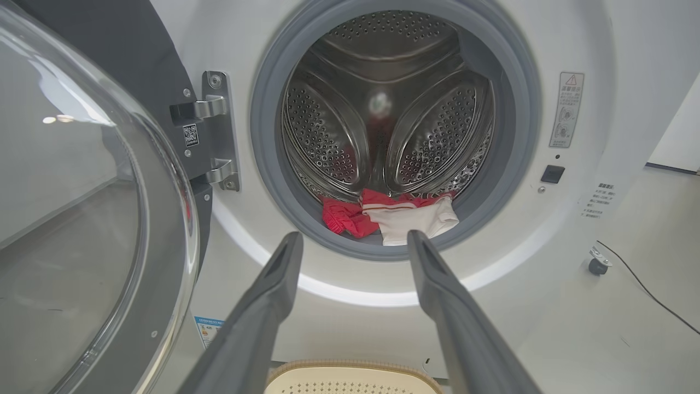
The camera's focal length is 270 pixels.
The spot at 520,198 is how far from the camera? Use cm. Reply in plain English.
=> It's 32.0 cm away.
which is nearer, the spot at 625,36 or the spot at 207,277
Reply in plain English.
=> The spot at 625,36 is closer.
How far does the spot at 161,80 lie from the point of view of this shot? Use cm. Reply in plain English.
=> Estimated at 21.2 cm.
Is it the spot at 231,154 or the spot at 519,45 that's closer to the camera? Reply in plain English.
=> That would be the spot at 519,45.
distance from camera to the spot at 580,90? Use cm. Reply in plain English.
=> Somewhere near 25.3 cm.
